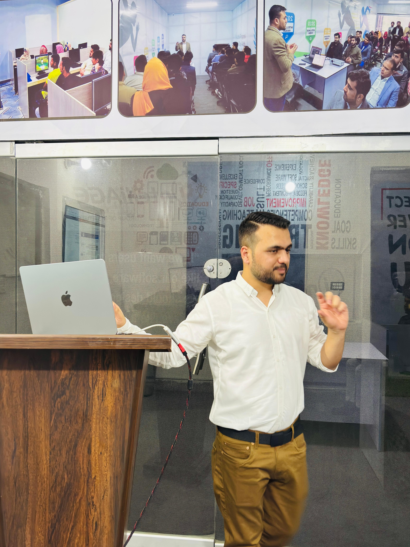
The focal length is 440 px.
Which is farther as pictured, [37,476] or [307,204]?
[307,204]

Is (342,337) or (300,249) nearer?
(342,337)

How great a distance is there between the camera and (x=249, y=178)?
2.38m

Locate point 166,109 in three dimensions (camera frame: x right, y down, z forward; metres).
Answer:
(-0.21, -0.89, 2.39)

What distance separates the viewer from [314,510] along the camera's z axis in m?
2.33

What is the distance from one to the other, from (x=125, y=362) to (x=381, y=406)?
1.72 metres

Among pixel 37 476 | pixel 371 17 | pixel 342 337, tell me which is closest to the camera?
pixel 37 476

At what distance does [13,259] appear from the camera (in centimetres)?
250

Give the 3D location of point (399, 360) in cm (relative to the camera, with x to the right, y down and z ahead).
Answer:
(103, 46, 233)

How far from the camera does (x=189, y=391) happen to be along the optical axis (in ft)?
7.43

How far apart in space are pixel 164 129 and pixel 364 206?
1.15 meters

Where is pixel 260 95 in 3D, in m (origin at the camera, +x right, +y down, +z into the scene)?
(0.29, -0.94, 2.34)

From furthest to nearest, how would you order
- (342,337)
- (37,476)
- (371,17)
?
(371,17) > (342,337) > (37,476)

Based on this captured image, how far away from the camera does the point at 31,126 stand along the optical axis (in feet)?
8.10

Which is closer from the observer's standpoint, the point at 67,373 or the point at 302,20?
the point at 67,373

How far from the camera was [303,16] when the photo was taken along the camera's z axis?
7.55 feet

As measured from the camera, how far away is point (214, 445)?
1.98 m

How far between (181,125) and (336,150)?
2.74 ft

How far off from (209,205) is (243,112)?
1.69 feet

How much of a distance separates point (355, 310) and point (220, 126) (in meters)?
1.22

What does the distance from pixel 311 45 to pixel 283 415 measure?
1.85 m

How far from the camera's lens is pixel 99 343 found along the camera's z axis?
1062mm

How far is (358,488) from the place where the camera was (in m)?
2.31
